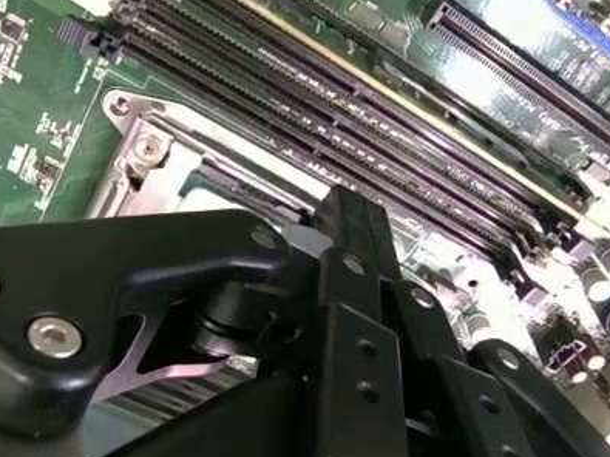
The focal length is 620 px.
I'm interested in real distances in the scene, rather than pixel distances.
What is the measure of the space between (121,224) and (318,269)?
3.7 centimetres

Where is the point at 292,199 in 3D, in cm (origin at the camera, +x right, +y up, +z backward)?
(-0.4, 0.8, -18.6)

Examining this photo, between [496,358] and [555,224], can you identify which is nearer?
[496,358]

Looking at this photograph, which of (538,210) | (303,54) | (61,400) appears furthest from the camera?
(538,210)

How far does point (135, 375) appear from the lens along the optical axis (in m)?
0.10

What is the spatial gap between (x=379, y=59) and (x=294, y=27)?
0.04m

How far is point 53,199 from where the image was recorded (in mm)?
190

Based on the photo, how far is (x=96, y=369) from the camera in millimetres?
70

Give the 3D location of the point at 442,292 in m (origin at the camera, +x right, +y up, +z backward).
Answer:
(0.046, -0.021, -0.203)

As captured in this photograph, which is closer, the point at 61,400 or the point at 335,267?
the point at 61,400

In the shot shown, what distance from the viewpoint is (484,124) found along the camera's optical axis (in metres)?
0.18

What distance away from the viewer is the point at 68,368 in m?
0.07

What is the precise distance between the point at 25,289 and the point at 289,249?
0.05m

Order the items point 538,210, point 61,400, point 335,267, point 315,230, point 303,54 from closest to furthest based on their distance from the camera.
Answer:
point 61,400, point 335,267, point 315,230, point 303,54, point 538,210

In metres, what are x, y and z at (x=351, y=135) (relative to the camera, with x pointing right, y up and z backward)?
(0.013, 0.026, -0.176)

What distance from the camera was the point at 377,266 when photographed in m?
0.12

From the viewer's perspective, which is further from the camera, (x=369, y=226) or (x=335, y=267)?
(x=369, y=226)

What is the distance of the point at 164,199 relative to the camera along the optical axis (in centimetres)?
18.1

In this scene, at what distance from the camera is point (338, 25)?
16.0cm

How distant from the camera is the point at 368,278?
11.4 centimetres

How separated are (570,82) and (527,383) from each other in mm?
99

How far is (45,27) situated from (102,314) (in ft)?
0.38
